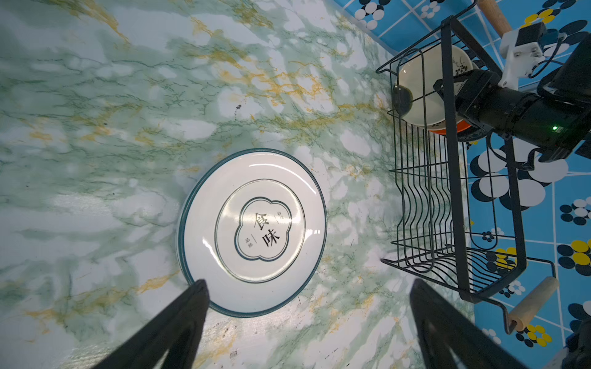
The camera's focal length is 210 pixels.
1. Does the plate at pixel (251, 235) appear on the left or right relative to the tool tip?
The answer is left.
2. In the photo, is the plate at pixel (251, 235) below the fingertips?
No.
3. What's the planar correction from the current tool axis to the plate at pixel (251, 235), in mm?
Move 65 millimetres left and 87 millimetres down.
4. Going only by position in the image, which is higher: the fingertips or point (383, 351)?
In the image, the fingertips appear higher than point (383, 351).
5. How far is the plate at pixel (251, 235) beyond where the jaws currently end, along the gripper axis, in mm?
129 millimetres ahead.
